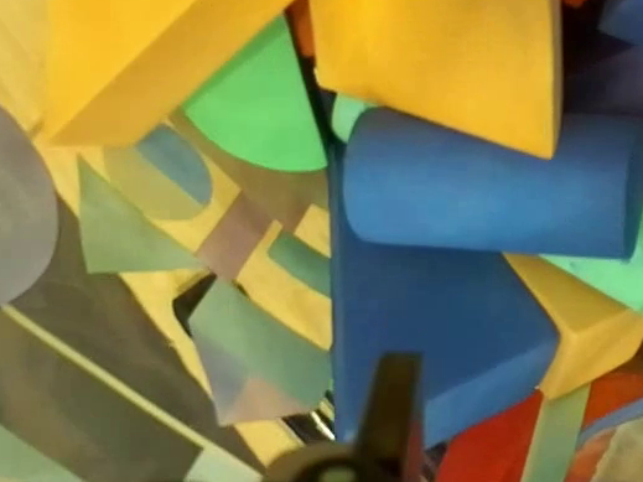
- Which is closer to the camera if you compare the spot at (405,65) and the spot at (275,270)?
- The spot at (405,65).
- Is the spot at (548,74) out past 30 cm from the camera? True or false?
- False.
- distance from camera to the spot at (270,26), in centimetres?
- 28.7 cm.
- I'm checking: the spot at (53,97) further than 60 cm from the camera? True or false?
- False.
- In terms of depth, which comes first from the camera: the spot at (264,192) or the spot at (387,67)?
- The spot at (387,67).
